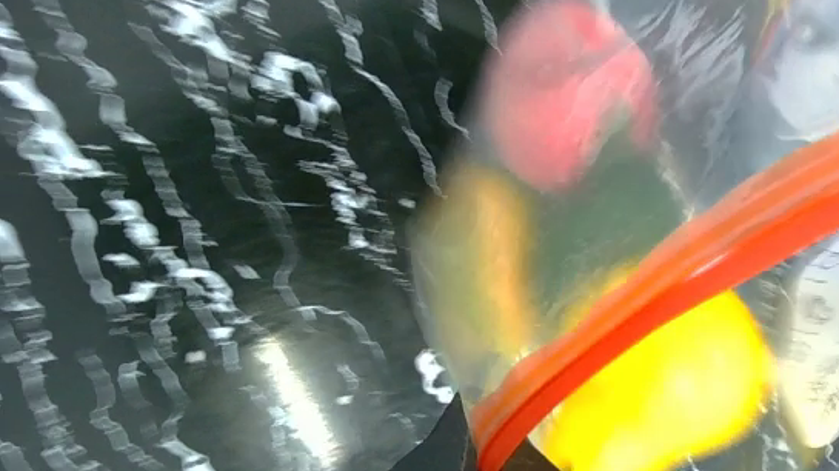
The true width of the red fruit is 10.7 cm.
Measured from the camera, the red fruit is 36.1 cm away.
